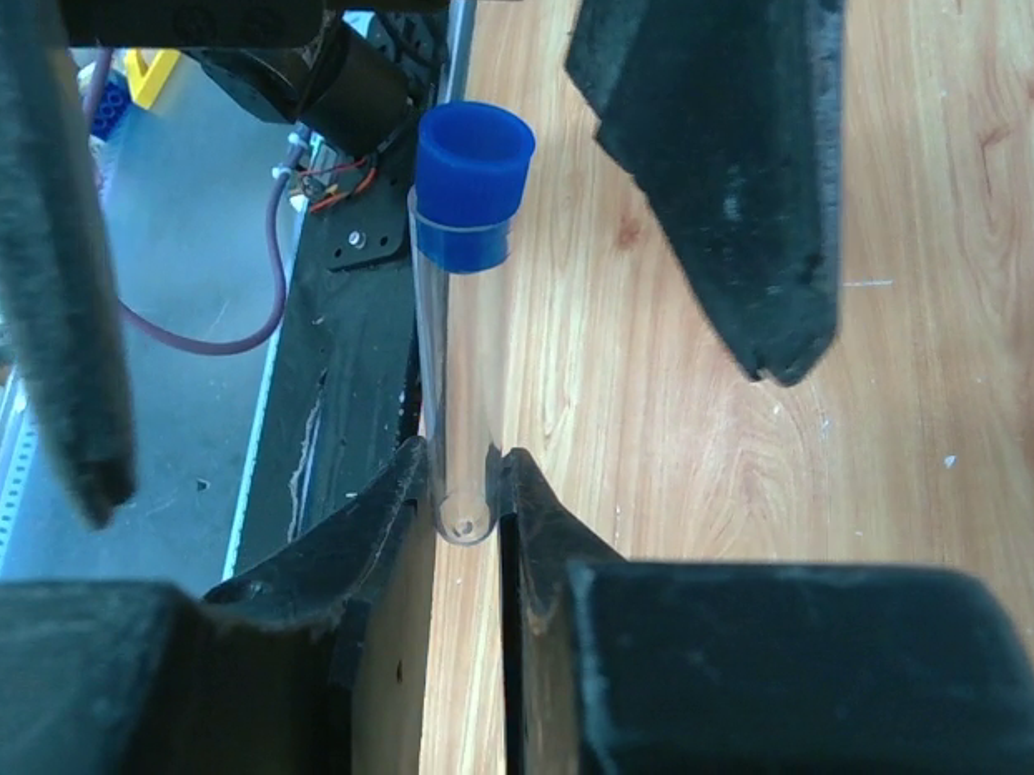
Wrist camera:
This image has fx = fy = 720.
(1) In the real world, how wide is the blue cap at (476, 138) (inches)?
Solution: Roughly 0.4 in.
(2) How long is the blue cap at (476, 138) from one end to the other (inches)?
Solution: Best guess, 0.7 in.
(3) Can you tell how far the blue cap at (476, 138) is from the camera (inches)?
Solution: I'd estimate 2.9 in.
